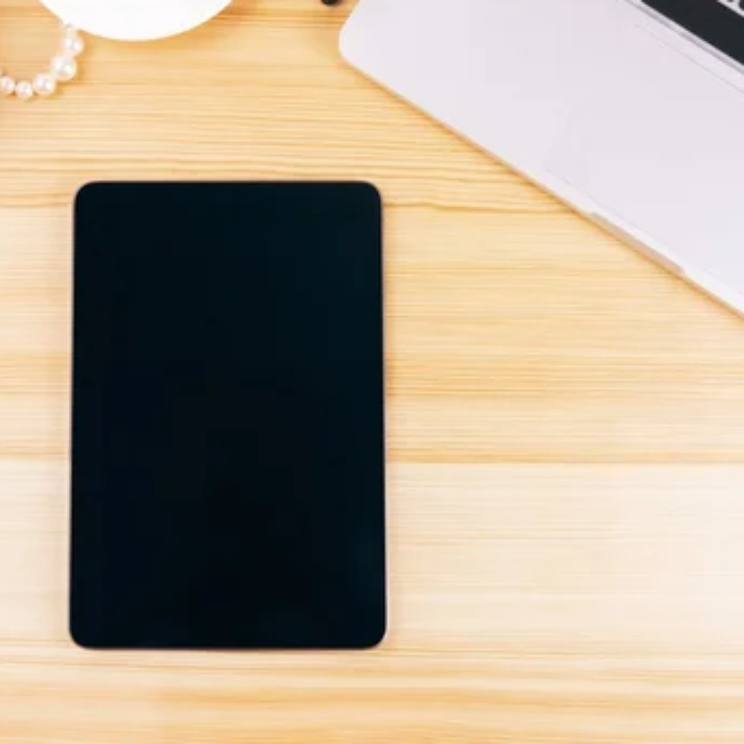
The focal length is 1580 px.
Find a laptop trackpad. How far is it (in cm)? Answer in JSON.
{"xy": [690, 164], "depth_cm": 66.2}
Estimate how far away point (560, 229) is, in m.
0.68
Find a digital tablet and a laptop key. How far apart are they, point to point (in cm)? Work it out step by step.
Digital tablet: pixel (227, 414), depth ≈ 66.4 cm
Laptop key: pixel (738, 38), depth ≈ 65.8 cm
Offset in the image plane ≈ 26.5 cm
Depth offset = 66.4 - 65.8 = 0.6 cm
Total distance = sqrt(offset in the image plane^2 + depth offset^2) = sqrt(26.5^2 + 0.6^2) = 26.5 cm
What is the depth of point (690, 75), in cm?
66.2
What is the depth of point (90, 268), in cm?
66.8
